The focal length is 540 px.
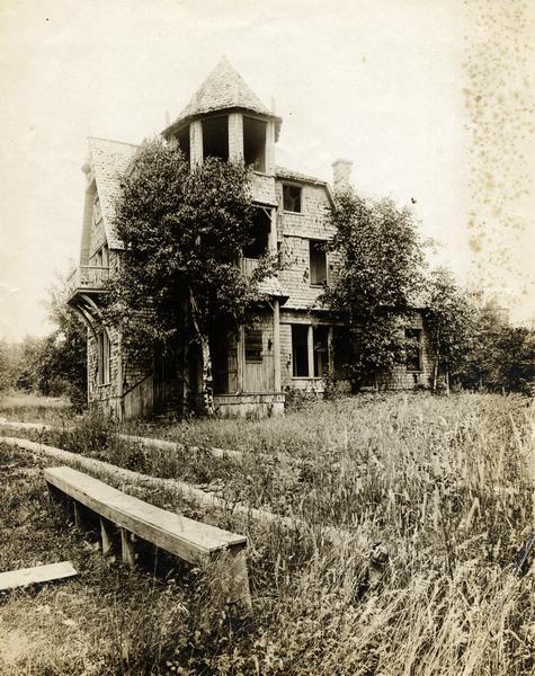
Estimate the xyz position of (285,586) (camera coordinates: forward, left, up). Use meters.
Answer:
(3.05, -0.10, -1.41)

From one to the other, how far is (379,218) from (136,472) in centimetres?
1428

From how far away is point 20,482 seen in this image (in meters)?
6.83

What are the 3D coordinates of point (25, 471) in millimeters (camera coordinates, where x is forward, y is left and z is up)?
(7488, 3376, -1861)

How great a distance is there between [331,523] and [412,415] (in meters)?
4.91

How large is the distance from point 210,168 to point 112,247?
3738mm

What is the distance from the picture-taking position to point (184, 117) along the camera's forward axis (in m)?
16.0

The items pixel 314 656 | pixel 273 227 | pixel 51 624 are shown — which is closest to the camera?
pixel 314 656

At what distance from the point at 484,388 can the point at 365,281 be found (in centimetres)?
628

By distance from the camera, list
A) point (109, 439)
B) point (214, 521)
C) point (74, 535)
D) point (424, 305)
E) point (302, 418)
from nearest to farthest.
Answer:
point (214, 521) → point (74, 535) → point (109, 439) → point (302, 418) → point (424, 305)

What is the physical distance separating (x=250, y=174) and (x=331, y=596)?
13.6m

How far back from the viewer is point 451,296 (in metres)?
21.4

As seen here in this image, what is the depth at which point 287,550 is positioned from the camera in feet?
11.4

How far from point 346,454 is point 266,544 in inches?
82.5

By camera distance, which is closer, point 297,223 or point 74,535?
point 74,535

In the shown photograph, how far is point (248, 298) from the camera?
13938mm

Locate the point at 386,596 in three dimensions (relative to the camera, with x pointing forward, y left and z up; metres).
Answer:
(3.04, -0.68, -1.46)

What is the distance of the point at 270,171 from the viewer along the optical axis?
16.9 m

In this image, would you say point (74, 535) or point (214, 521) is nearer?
point (214, 521)

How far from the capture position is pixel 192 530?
135 inches

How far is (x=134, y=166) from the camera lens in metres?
15.9

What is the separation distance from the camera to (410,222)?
18797mm

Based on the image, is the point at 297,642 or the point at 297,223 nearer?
the point at 297,642
